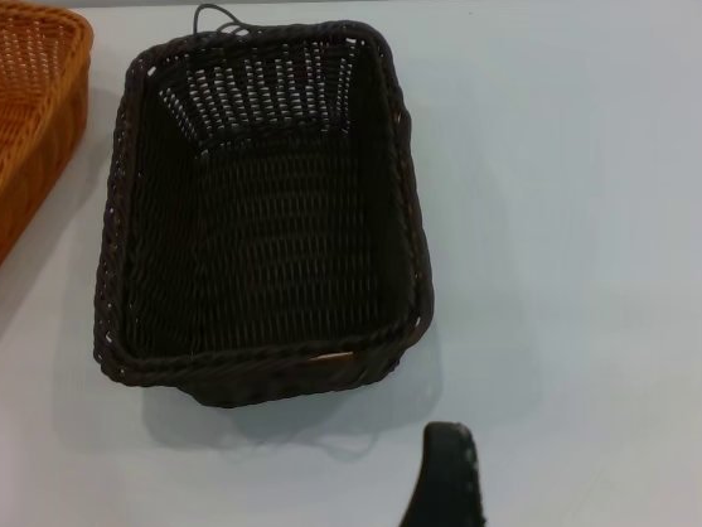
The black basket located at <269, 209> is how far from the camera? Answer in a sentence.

As far as I can tell, the black basket located at <269, 209> is 59.5 cm from the camera.

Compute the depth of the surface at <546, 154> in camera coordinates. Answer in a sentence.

The surface at <546, 154> appears at a camera distance of 62.0 cm.

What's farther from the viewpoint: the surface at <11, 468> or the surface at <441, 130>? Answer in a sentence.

Comparing the surface at <11, 468> with the surface at <441, 130>, the object at greater depth is the surface at <441, 130>.

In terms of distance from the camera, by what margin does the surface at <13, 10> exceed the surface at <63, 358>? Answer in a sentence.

The front-to-back separation from the surface at <63, 358> back to the surface at <13, 10> is 9.3 cm.

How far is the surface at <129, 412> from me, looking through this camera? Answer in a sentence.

The camera sees the surface at <129, 412> at a depth of 51.3 cm.

